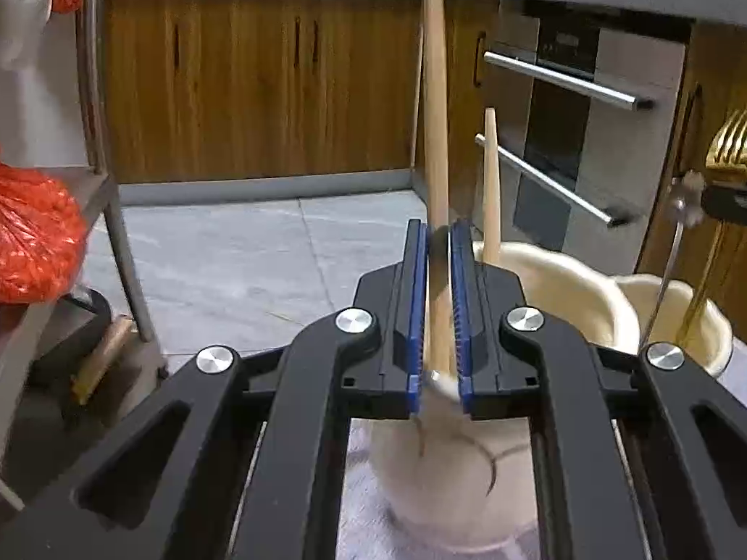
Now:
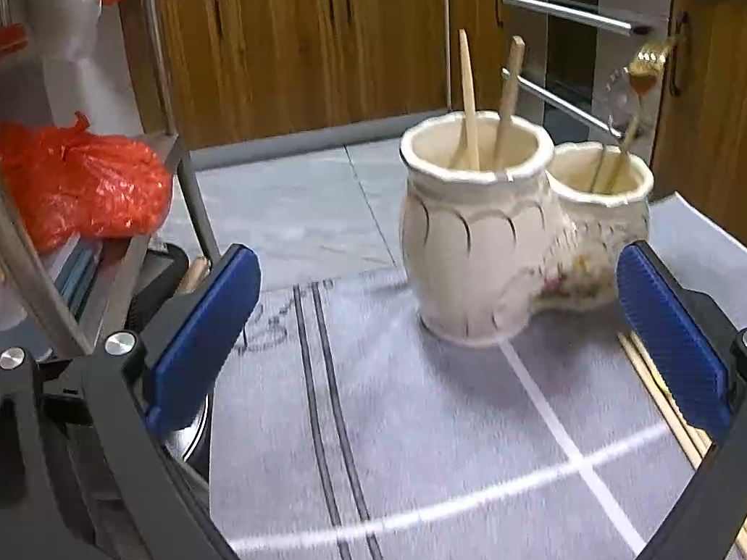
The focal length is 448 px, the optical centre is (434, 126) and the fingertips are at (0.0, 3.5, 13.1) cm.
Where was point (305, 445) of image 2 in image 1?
out of view
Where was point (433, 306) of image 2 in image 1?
[418, 512]
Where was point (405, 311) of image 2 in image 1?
[364, 493]
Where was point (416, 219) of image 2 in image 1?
[406, 430]
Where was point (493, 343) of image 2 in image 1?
[496, 547]
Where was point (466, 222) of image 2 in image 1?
[491, 458]
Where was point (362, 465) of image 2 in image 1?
out of view
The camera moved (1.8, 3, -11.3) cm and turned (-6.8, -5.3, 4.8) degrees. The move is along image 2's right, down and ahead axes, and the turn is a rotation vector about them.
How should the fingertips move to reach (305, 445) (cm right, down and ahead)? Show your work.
Match in image 1: out of view, so can't triangulate
Depth by eye ≈ 19.3 cm
Right of the camera ≈ -7.2 cm
Down from the camera ≈ 17.7 cm
Offset = (right, down, depth) - fingertips = (-7.2, 17.7, 19.3) - (0.0, 3.5, 13.1) = (-7.2, 14.2, 6.2) cm
Between the fingers? no
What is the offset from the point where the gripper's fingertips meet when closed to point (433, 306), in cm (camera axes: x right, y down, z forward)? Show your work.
Match in image 1: (418, 512)
Lens distortion: too large to triangulate
Depth by eye ≈ 25.4 cm
Right of the camera ≈ -0.1 cm
Down from the camera ≈ 10.8 cm
Offset = (right, down, depth) - fingertips = (-0.1, 10.8, 25.4) - (0.0, 3.5, 13.1) = (-0.1, 7.3, 12.3) cm
Between the fingers? no
